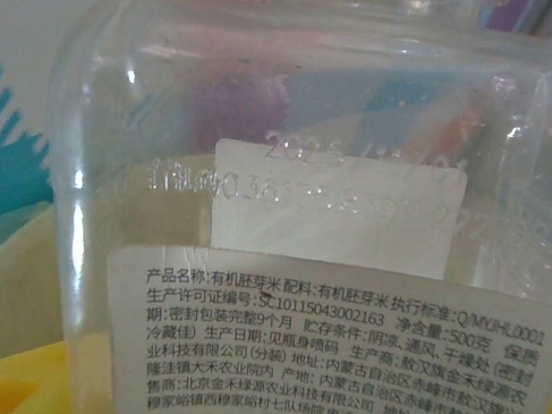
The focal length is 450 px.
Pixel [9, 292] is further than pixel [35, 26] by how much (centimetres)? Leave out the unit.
4.6
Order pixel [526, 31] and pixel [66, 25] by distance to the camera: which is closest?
pixel [66, 25]
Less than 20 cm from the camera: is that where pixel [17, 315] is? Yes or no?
no
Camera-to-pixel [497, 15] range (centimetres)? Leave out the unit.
44.9
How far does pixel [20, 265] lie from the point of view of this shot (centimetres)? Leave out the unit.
22.6
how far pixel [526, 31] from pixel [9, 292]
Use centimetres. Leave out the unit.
57.6
